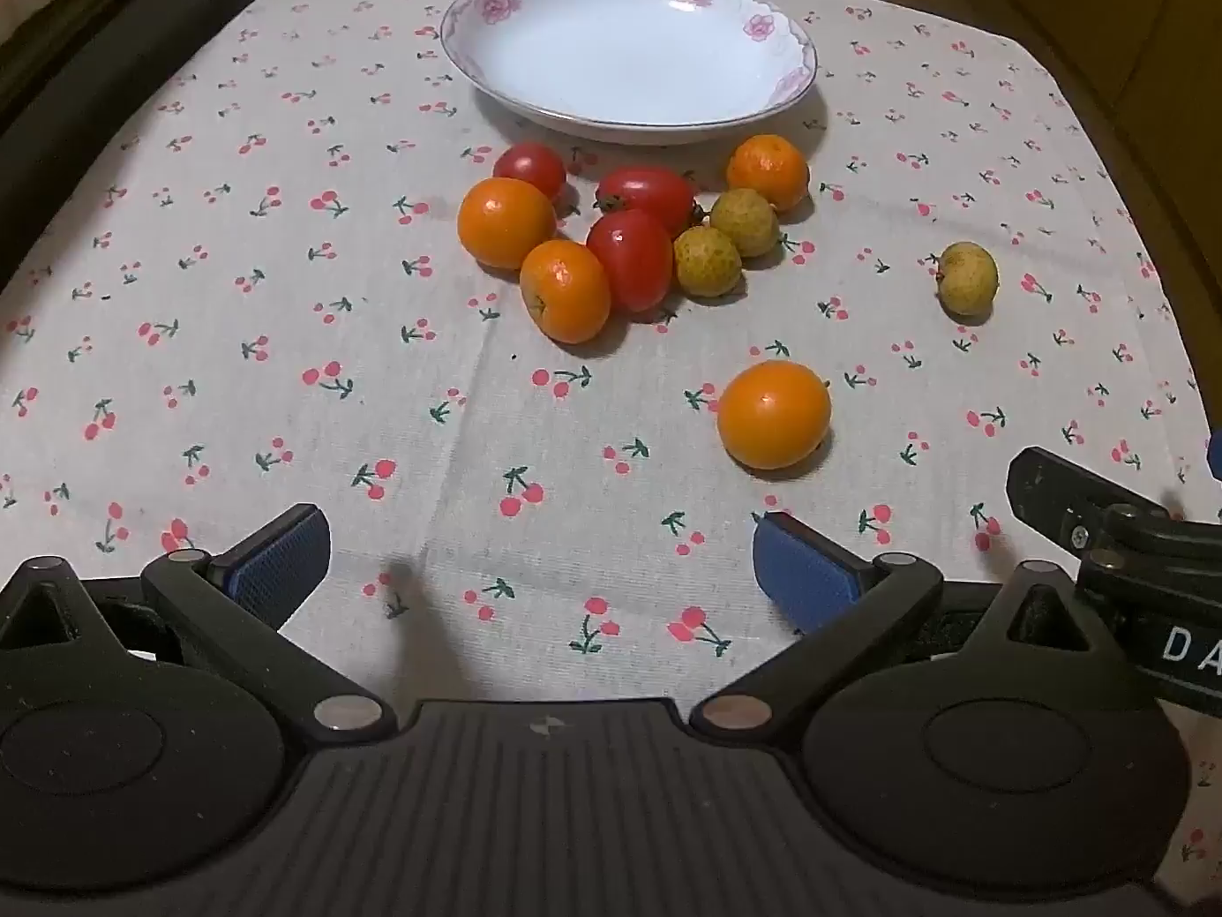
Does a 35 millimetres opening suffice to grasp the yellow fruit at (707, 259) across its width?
Yes.
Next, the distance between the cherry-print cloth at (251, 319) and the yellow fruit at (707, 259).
170 millimetres.
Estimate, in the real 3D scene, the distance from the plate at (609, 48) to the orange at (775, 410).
234 millimetres.
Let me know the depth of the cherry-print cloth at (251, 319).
234 millimetres.
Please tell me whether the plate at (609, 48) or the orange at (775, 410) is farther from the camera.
The plate.
